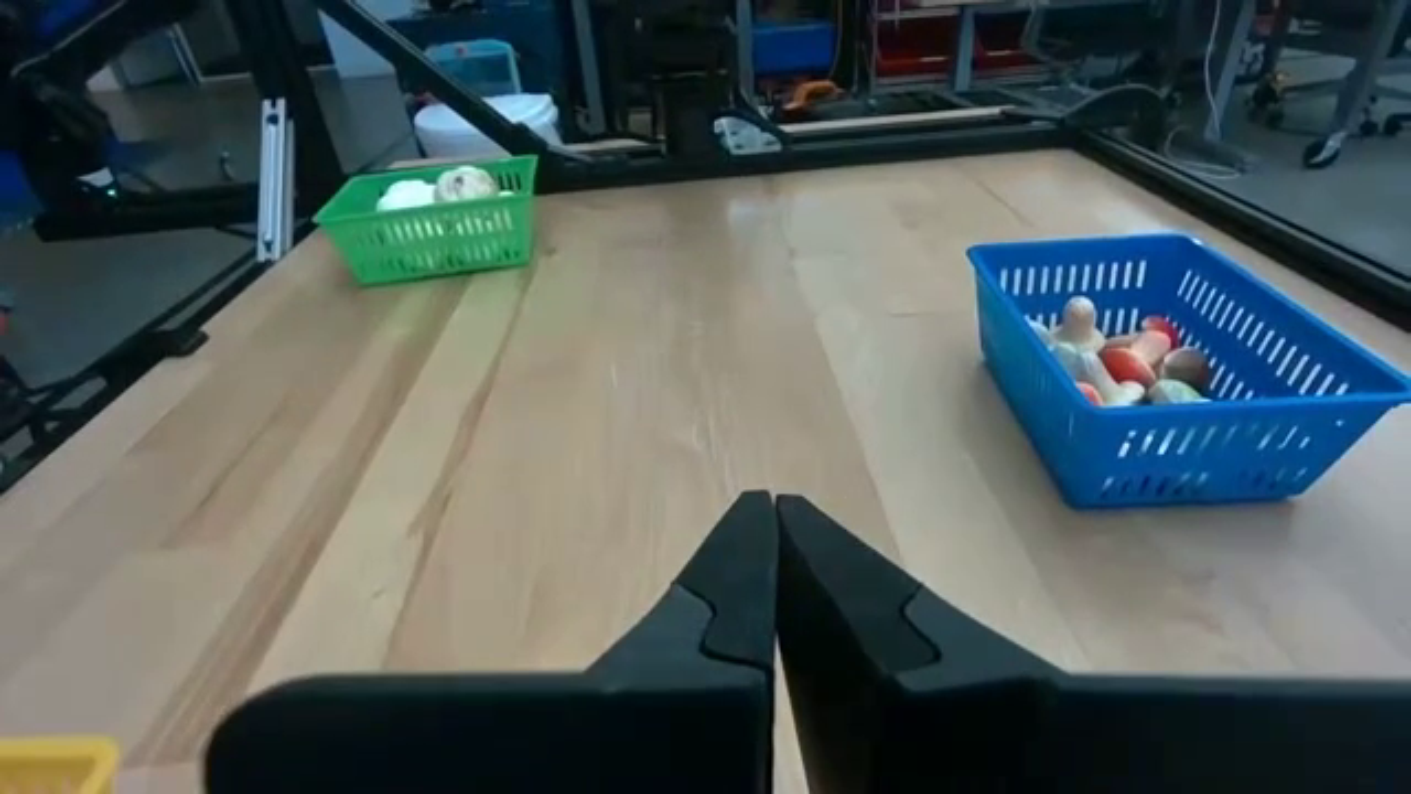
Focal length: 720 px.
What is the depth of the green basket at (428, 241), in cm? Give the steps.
Real size ≈ 14.3 cm
Edges: (329, 234), (532, 209)
Size in the image = √((532 − 329)² + (234 − 209)²) = 205 px
Depth = focal length × real size / size in the image = 720 × 14.3 / 205 = 50.2 cm
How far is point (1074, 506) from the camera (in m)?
0.28
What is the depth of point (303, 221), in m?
0.66
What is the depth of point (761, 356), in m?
0.40
